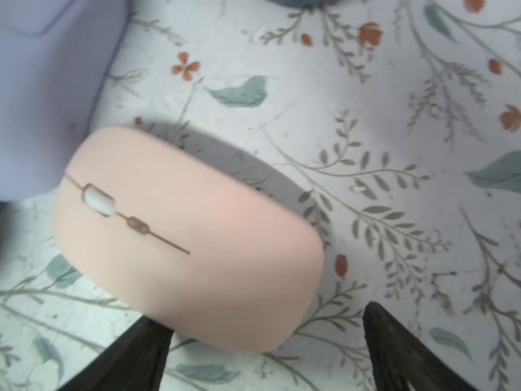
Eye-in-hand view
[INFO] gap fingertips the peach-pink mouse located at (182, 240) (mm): 49
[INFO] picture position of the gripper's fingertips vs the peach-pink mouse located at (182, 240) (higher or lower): lower
